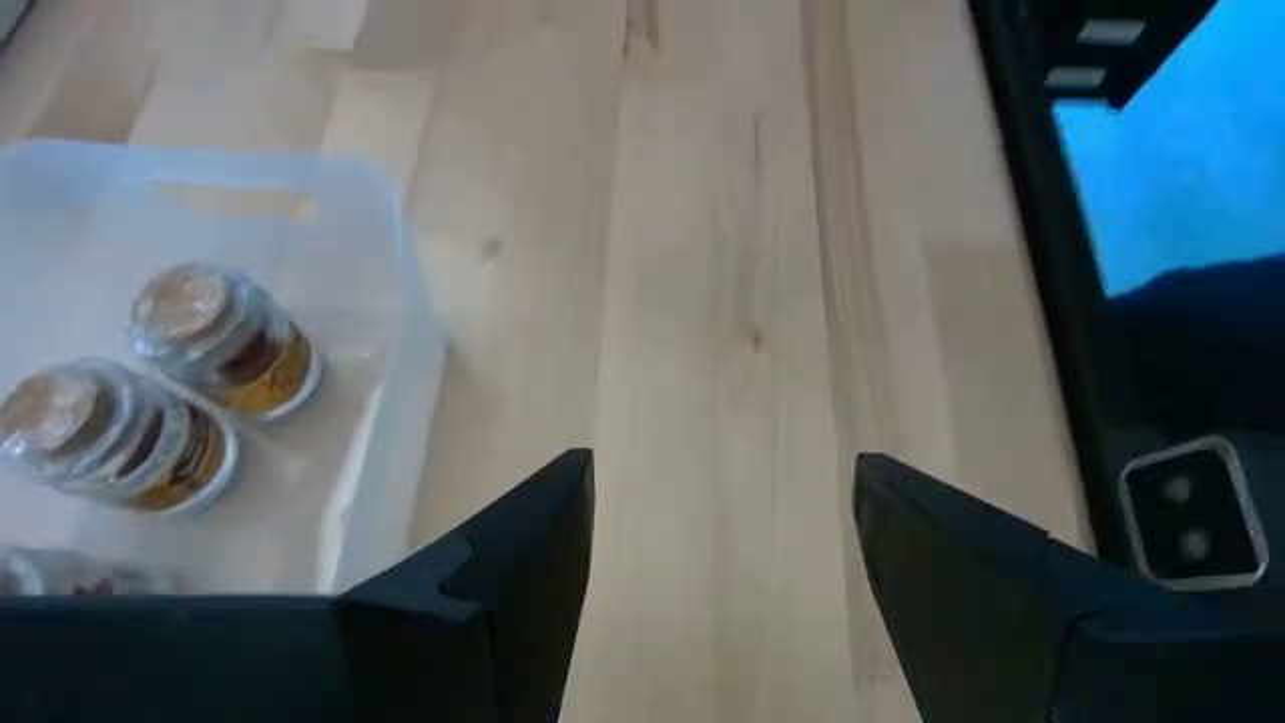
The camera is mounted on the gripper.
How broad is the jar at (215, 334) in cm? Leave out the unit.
3.9
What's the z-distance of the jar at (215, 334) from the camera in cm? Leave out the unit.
20.5
